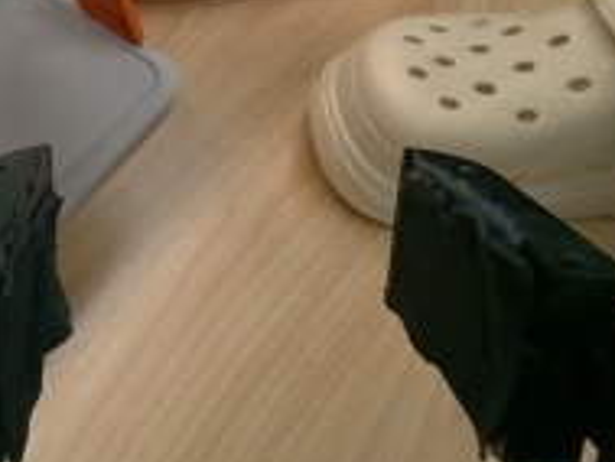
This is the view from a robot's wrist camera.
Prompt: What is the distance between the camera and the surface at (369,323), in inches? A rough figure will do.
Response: Close to 13 inches.

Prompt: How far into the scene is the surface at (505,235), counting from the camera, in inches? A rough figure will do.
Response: About 3 inches from the camera.

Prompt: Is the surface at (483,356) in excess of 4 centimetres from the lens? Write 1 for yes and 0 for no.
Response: 1

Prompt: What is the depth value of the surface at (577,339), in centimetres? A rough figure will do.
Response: The depth is 8 centimetres.

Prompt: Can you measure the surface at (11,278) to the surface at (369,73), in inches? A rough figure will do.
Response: They're about 10 inches apart.

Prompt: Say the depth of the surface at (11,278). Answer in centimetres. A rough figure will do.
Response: Roughly 8 centimetres from the viewpoint.

